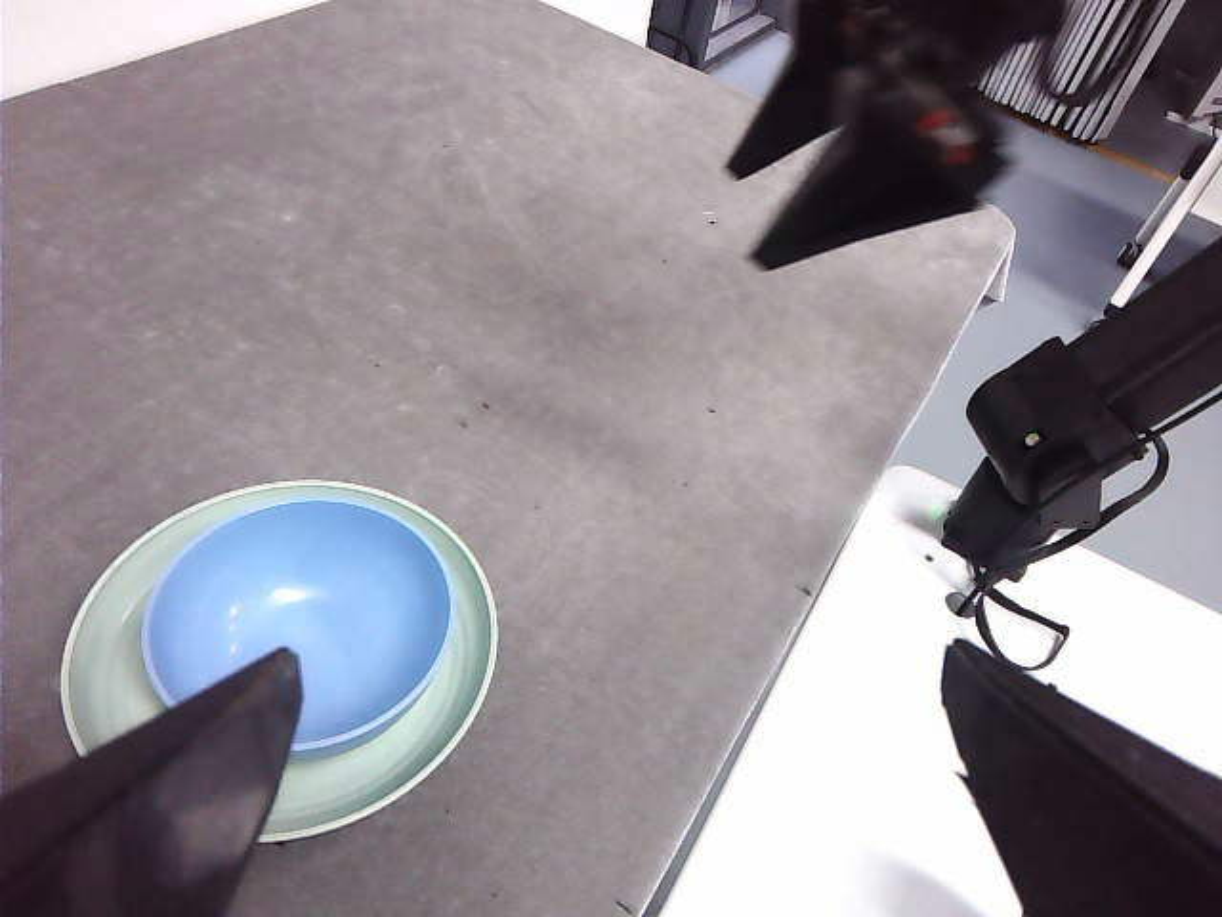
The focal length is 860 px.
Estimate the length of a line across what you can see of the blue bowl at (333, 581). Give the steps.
Physical size: about 13.4 cm
Edge pixels: (171, 568), (433, 668)
Apparent size = sqrt((433 - 171)^2 + (668 - 568)^2) = 280 px
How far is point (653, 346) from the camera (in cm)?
67.9
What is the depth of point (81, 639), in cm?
41.5
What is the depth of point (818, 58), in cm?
35.7
